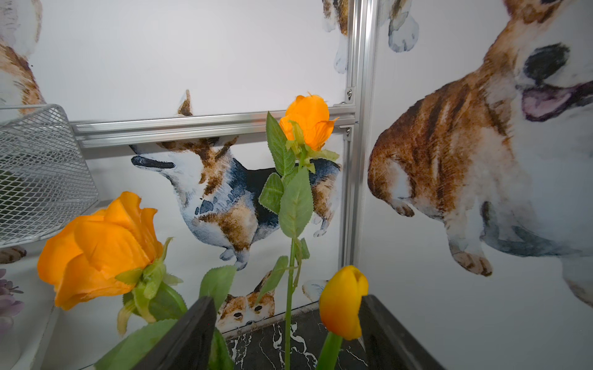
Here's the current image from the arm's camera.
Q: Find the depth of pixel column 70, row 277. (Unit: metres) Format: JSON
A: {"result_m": 0.124}
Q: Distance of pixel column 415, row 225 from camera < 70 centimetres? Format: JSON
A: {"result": true}
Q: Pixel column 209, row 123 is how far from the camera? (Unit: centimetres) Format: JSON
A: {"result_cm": 31.3}
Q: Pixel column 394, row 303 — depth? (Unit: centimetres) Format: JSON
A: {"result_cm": 39.5}
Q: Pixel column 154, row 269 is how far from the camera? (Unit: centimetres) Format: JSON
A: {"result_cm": 14.6}
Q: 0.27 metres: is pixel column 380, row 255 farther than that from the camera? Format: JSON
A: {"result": true}
